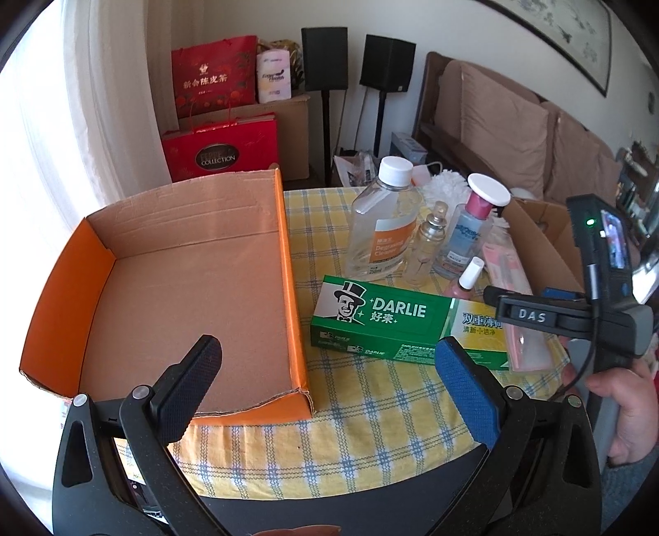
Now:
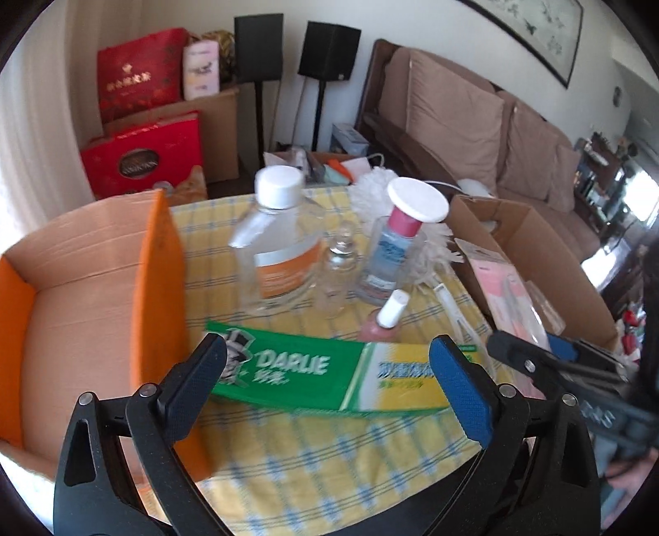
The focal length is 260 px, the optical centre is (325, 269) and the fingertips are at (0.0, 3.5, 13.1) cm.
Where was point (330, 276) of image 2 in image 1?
[423, 246]
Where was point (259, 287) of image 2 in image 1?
[370, 251]
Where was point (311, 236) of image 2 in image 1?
[413, 211]
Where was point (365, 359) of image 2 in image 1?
[453, 309]
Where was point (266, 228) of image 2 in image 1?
[386, 200]
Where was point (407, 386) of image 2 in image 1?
[484, 332]
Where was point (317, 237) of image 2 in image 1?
[415, 215]
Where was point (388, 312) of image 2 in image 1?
[468, 274]
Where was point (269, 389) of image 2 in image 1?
[382, 327]
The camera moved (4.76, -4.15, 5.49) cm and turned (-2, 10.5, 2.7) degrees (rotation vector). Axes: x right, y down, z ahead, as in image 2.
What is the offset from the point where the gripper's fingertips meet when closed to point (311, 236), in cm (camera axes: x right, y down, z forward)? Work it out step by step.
Match in image 1: (413, 211)
Lens distortion: too large to triangulate
Depth by eye ≈ 18.4 cm
Right of the camera = (x − centre x) × depth / focal length = (311 − 325) × 18.4 / 260 = -1.0 cm
Down from the camera = (y − centre y) × depth / focal length = (236 − 269) × 18.4 / 260 = -2.3 cm
From the fingertips = (right, down, depth) − fingertips = (-1.0, -2.3, 18.4) − (0.0, 3.5, 13.1) = (-1.0, -5.8, 5.3) cm
Between the fingers? no
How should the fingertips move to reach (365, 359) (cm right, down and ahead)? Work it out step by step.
Match in image 1: (453, 309)
Lens distortion: significant, but it mostly cancels in the depth
With the camera's turn undone = (453, 309) rotated by (2, -10.5, -2.7) degrees = (399, 293)
Parallax in y = 293 − 359 = -66 px
Pixels from centre = 293 − 269 = 24 px
Depth = (focal length × move down − pixels from centre × move ahead) / parallax = (260 × (-4.15) − 24 × 5.49) / (-66) = (-1079 − 131.76) / (-66) = -1210.76 / (-66) = 18.3 cm
Right of the camera ≈ 3.0 cm
Down from the camera ≈ 6.7 cm
From the fingertips = (right, down, depth) − fingertips = (3.0, 6.7, 18.3) − (0.0, 3.5, 13.1) = (3.0, 3.2, 5.2) cm
Between the fingers? no
